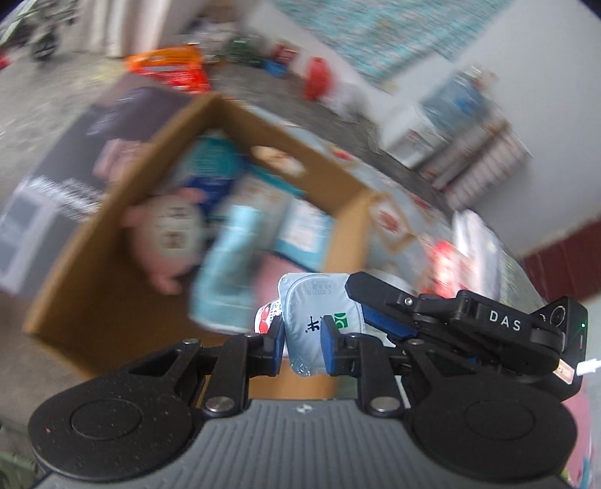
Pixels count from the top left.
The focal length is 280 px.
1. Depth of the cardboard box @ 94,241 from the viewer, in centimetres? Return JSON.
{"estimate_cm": 20.9}
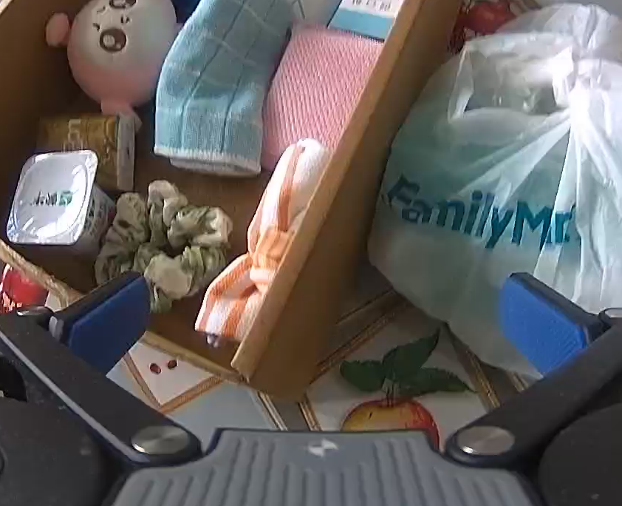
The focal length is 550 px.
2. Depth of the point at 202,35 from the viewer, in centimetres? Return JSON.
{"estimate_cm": 34.8}
